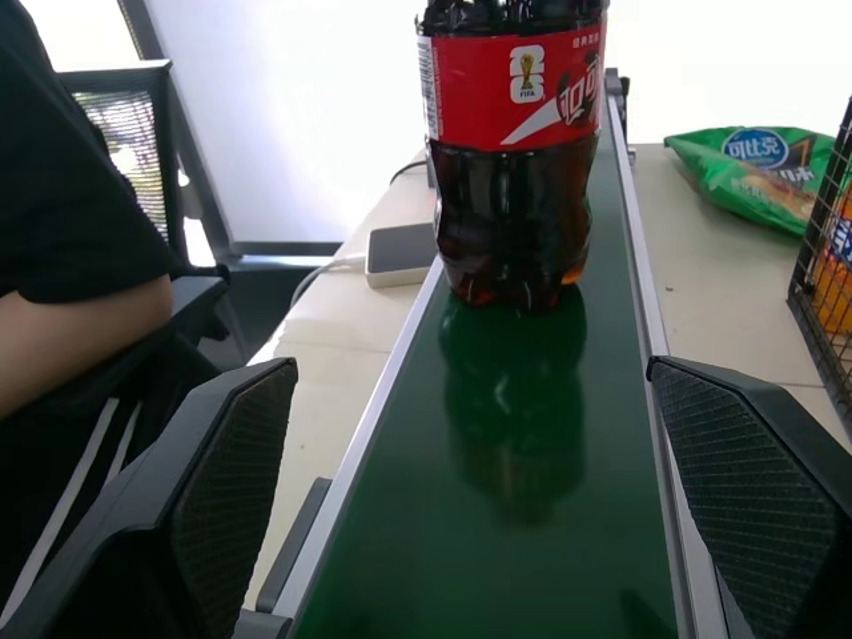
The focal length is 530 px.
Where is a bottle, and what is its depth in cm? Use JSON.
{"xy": [510, 67], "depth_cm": 15.9}
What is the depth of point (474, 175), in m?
0.183
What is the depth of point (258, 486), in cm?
8.1
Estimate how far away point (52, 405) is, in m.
0.463
